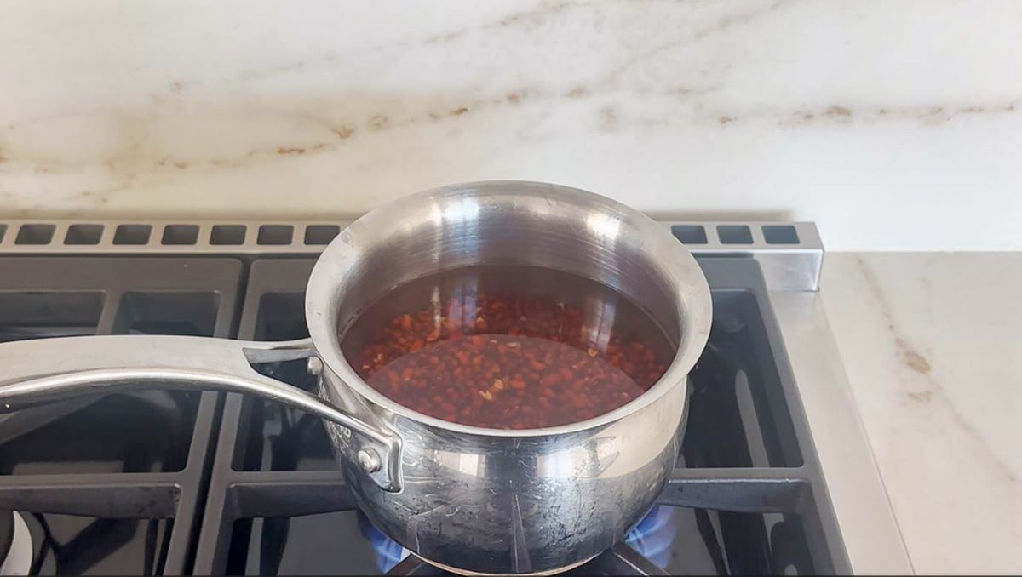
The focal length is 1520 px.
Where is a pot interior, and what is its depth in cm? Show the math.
Position in the image: (502, 244)
Edges: (312, 275), (693, 262)
Apparent span = √((693 − 312)² + (275 − 262)²) = 381 px
Real span ≈ 17.5 cm
Distance from the camera = focal length × real span / apparent span = 1520 × 17.5 / 381 = 69.8 cm
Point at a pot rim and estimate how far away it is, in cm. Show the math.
Position in the image: (645, 226)
Edges: (306, 297), (710, 300)
Apparent span = √((710 − 306)² + (300 − 297)²) = 404 px
Real span ≈ 17.5 cm
Distance from the camera = focal length × real span / apparent span = 1520 × 17.5 / 404 = 65.8 cm
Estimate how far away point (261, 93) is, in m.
0.775
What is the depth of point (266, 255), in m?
0.783
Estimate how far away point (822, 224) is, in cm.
83.2
